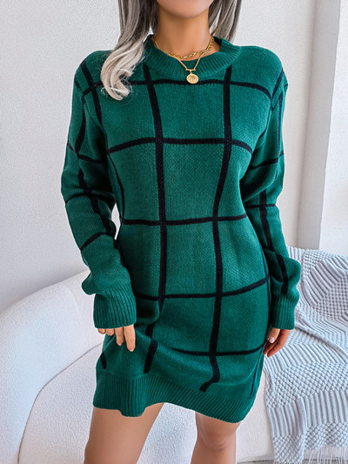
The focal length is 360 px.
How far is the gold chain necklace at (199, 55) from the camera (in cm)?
76.5
